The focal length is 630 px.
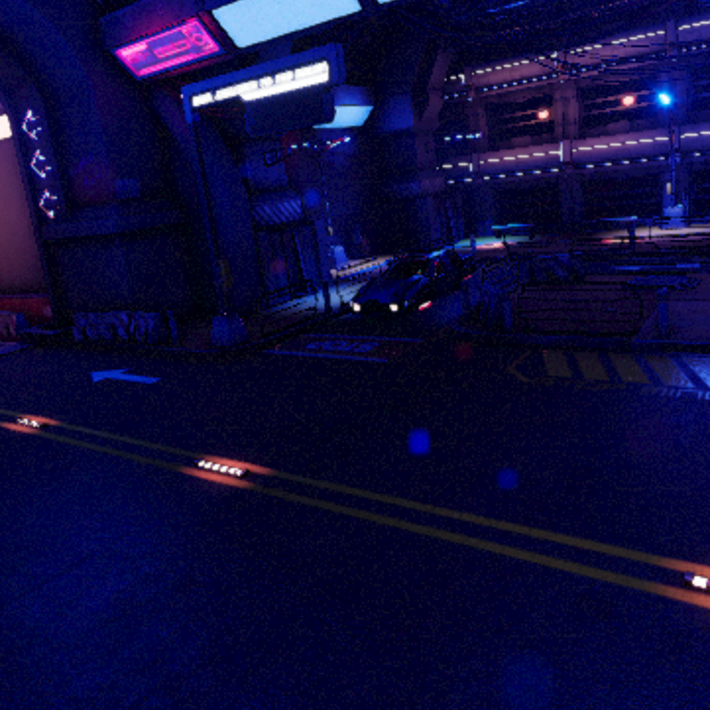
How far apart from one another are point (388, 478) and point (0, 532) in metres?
5.80

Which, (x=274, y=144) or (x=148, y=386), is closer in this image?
(x=148, y=386)

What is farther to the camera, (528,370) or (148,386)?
(148,386)

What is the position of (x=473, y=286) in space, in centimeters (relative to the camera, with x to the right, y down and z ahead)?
(437, -264, 2312)

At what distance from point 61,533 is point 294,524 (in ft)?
11.3

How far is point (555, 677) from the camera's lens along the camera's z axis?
574cm

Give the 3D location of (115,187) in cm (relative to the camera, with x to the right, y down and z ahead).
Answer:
(-811, -573, 2088)

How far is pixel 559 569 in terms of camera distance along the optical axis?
711cm

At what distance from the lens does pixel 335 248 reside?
30809 mm

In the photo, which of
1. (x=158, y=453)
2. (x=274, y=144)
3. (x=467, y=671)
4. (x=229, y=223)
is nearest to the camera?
(x=467, y=671)

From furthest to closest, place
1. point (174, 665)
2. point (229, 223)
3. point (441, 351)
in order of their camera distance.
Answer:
point (229, 223) → point (441, 351) → point (174, 665)

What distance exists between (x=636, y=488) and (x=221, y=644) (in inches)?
216

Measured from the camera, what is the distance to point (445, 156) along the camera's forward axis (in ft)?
118

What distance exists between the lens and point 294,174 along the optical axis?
29518mm

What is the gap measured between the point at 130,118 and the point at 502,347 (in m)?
15.0

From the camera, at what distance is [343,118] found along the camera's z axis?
104 ft

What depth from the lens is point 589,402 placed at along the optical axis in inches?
449

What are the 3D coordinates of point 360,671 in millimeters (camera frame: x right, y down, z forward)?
(56, 2892, 6099)

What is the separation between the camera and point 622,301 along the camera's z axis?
17240 mm

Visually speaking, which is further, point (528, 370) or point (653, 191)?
point (653, 191)

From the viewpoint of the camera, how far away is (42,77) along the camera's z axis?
20.8 m

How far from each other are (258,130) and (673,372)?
11.0 meters

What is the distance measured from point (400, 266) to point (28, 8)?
44.9 ft
